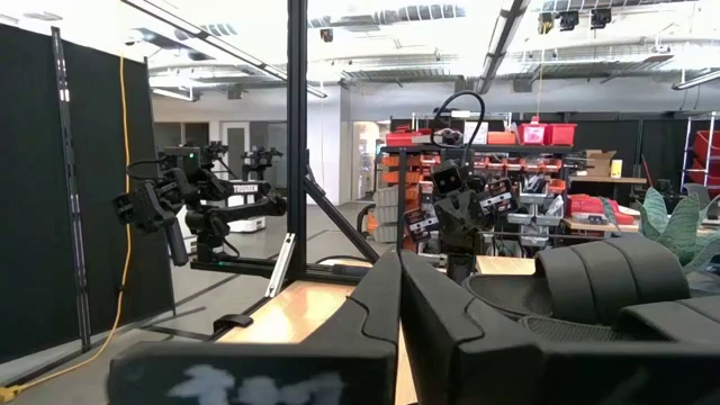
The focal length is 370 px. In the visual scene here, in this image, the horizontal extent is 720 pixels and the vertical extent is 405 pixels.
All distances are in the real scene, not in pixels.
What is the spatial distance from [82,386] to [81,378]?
86 mm

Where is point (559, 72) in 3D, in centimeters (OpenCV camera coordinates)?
(248.9, -164.7, 451.8)

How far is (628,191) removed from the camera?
3.332 metres

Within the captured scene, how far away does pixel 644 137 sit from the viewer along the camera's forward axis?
3.559m

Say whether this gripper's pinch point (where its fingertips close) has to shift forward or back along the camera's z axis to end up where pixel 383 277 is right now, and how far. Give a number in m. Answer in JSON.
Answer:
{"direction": "back", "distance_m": 0.025}

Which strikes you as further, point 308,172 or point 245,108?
point 245,108

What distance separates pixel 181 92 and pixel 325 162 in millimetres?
2274

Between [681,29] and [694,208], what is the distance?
15.565 feet

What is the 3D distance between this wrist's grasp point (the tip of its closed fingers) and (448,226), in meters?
0.500

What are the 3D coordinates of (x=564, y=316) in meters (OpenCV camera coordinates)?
(0.133, 0.074, 0.236)

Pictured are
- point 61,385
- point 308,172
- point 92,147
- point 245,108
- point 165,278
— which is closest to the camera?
point 308,172

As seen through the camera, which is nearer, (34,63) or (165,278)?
(34,63)

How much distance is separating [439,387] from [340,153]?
16.666ft

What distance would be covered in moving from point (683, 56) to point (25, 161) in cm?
609.2

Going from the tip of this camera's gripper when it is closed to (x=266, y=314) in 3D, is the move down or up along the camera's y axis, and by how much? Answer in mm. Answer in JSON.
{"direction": "down", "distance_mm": 178}

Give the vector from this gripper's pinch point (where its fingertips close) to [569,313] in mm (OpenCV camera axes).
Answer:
(126, 53, 126)

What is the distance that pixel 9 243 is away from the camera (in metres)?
1.867

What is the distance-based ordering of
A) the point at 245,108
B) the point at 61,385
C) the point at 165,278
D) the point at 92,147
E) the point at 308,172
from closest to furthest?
the point at 308,172 < the point at 61,385 < the point at 92,147 < the point at 165,278 < the point at 245,108

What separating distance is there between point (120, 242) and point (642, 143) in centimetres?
460.3

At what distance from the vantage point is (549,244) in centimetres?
218.7

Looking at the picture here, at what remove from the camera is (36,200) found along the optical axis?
1.950 m

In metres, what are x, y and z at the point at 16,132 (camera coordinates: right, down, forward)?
(-1.806, -0.373, 1.876)

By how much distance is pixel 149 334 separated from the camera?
2349 millimetres

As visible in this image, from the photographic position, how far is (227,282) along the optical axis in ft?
10.899

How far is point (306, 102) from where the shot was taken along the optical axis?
0.795 meters

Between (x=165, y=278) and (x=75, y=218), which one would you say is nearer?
(x=75, y=218)

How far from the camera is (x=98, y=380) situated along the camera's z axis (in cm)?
189.0
